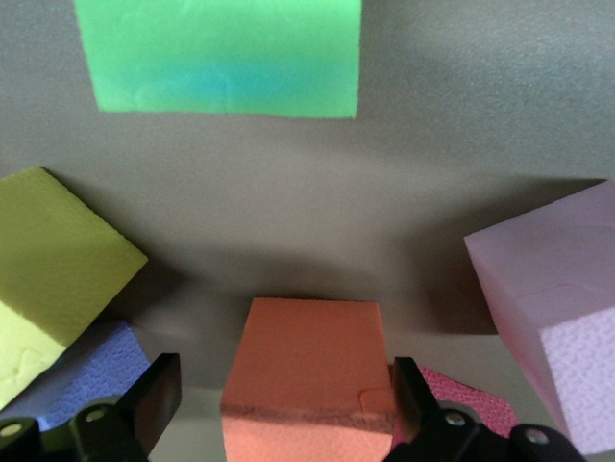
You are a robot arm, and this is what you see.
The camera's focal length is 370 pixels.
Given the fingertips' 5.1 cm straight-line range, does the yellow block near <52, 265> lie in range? no
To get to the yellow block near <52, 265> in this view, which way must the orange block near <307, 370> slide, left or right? left
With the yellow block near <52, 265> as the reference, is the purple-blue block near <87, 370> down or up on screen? down
